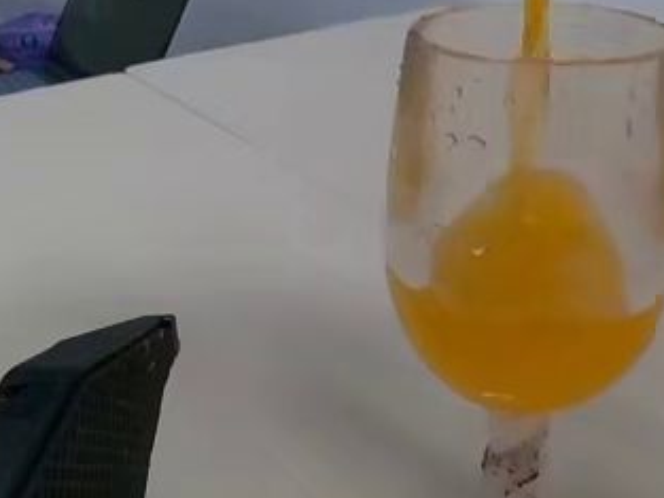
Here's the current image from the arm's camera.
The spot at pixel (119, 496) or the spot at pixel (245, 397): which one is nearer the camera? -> spot at pixel (119, 496)
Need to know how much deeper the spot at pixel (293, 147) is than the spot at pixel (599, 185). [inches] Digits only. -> 16.1
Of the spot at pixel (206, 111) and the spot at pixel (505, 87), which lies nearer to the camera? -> spot at pixel (505, 87)
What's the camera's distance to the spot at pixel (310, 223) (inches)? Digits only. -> 18.5
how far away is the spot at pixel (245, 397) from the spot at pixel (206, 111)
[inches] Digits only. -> 14.3
